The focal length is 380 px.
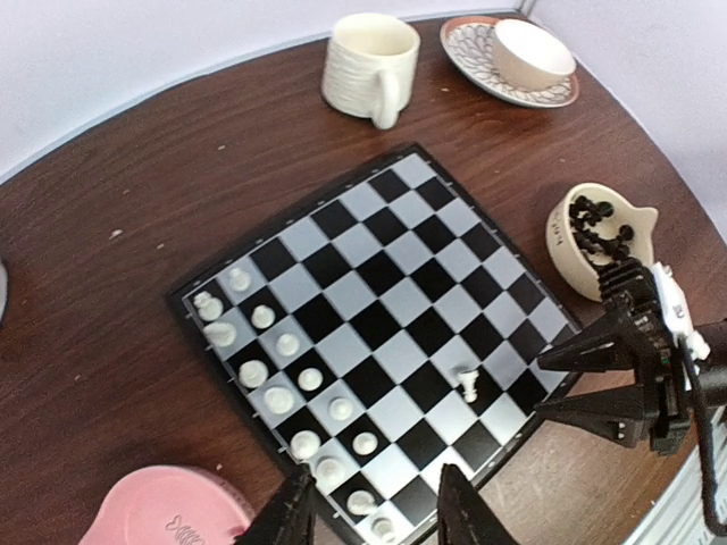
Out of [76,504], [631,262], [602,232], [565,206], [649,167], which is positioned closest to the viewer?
[631,262]

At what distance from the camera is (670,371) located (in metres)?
0.178

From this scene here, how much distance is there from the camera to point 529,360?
0.305 m

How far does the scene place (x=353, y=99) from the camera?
37.1cm

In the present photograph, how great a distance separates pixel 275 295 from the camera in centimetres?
29.7

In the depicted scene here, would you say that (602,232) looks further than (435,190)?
Yes

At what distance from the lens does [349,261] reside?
315 mm

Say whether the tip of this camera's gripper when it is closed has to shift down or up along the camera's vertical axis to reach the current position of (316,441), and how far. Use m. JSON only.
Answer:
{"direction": "down", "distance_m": 0.060}

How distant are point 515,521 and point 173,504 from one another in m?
0.279

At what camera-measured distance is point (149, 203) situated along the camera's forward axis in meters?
0.329

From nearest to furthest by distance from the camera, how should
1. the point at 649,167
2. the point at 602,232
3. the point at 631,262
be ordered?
the point at 631,262 → the point at 602,232 → the point at 649,167

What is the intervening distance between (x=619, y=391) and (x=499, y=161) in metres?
0.293

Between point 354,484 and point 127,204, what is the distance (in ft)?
1.092

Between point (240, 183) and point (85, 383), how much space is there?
237 mm

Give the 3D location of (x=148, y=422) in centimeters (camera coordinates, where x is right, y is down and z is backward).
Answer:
(-18.3, 11.3, -25.9)

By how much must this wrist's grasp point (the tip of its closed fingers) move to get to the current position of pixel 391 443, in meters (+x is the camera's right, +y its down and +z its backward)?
(0.012, 0.066, -0.174)

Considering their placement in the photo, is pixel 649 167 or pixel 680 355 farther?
pixel 649 167

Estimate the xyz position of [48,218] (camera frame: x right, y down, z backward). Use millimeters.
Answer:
(-354, -71, -307)

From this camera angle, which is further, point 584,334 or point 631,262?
point 584,334

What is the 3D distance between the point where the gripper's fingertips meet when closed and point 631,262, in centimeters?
15.5

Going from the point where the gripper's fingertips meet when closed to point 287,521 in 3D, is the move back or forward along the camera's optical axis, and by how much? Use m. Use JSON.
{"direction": "back", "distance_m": 0.028}

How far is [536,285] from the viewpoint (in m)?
0.332

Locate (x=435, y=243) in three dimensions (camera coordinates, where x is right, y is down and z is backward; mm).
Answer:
(54, -35, -333)

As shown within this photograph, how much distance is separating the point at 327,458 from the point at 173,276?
20.2cm

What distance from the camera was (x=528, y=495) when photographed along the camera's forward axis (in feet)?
0.912

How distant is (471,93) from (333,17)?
0.753 ft

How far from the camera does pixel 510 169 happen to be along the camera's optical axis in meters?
0.402
